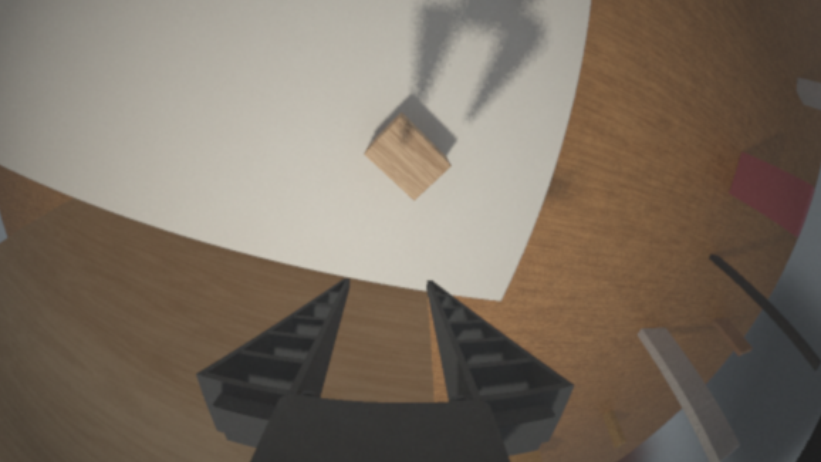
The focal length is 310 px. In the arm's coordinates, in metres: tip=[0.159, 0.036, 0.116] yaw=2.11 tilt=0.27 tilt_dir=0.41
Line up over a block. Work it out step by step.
Block: pixel (408, 157)
Where the gripper would land: (395, 191)
Offset right in the image ≈ 0.012 m
Offset up in the image ≈ 0.047 m
Image right, in the arm's axes = (cos(yaw), sin(yaw)) = (cos(2.11), sin(2.11)) = (-0.513, 0.858)
Image up, in the arm's axes = (-sin(yaw), cos(yaw)) = (-0.858, -0.513)
Move = offset right × image right + offset up × image up = 0.012 × (-0.513, 0.858) + 0.047 × (-0.858, -0.513) = (-0.046, -0.014) m
Target = tip + move = (0.159, 0.036) + (-0.046, -0.014) = (0.113, 0.022) m
Length of the move = √((-0.046)² + (-0.014)²) = 0.048 m
Already lined up (within 0.02 m)? 0.048 ≥ 0.02, so no
